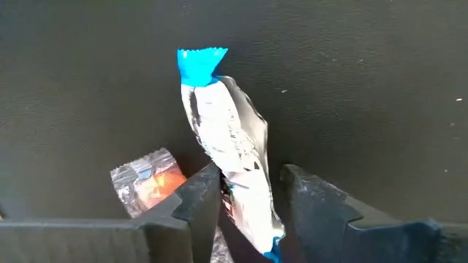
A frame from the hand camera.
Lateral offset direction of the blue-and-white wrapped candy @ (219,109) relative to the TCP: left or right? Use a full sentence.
The side of the gripper that the blue-and-white wrapped candy @ (219,109) is on is the left.
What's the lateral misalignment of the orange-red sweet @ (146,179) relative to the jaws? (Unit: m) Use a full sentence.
I need to move sideways to line up with the orange-red sweet @ (146,179), and the move is 0.047 m left.
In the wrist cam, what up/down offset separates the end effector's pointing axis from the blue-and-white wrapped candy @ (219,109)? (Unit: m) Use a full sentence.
Aligning the fingers with the blue-and-white wrapped candy @ (219,109), as seen in the wrist camera, takes a vertical move of 0.035 m up.
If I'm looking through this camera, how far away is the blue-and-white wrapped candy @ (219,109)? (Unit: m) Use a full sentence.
The camera is separated from the blue-and-white wrapped candy @ (219,109) by 0.080 m.
